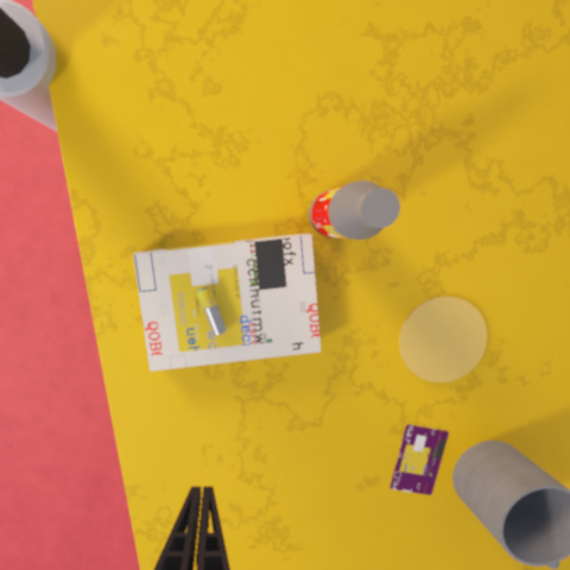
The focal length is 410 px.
Measured from the camera, the battery is 41.6 centimetres away.
The gripper's vertical error to the book, expressed in its own frame, is 1.8 centimetres up.
Before approaching the bottle, the arm must first move 11.0 centimetres to the right and 10.4 centimetres up.
I need to move sideways to line up with the book, and the move is 2.4 centimetres to the right.
Aligning the fingers with the battery, as seen in the wrist camera, takes a vertical move of 0.5 centimetres up.
For the fingertips to be even with the book, the arm must advance 28.9 centimetres.
